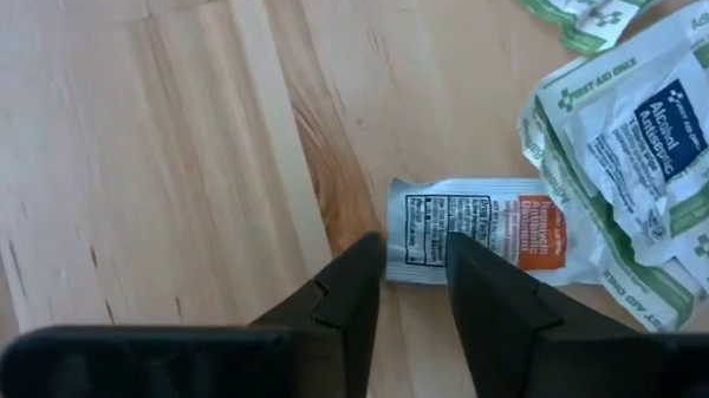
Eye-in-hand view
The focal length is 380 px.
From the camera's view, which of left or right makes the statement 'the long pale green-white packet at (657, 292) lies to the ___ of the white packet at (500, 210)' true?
right
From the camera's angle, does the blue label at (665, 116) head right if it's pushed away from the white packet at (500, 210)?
yes
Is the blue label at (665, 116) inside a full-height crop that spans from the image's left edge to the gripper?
no
